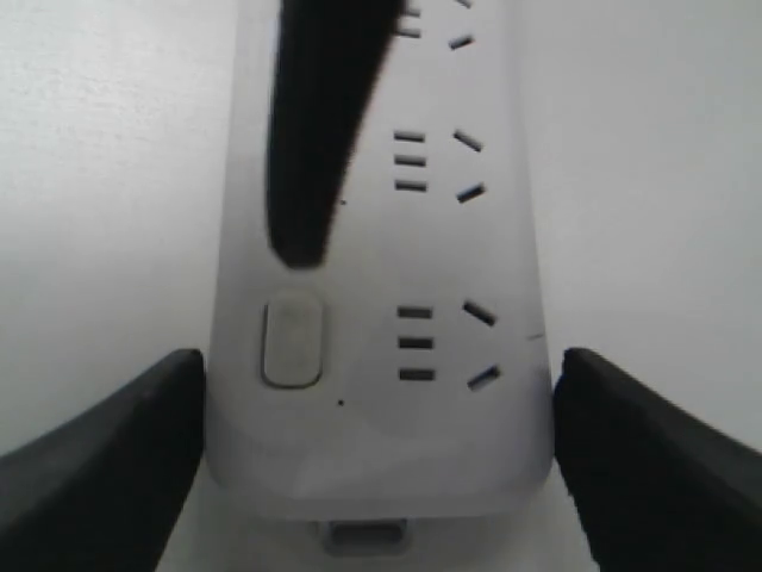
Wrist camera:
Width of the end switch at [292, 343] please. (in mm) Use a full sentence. The true width of the end switch at [292, 343] is 12 mm.
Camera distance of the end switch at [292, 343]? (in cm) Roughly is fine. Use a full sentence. The end switch at [292, 343] is at a depth of 12 cm.
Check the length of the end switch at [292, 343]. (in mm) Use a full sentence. End to end, the end switch at [292, 343] spans about 19 mm.
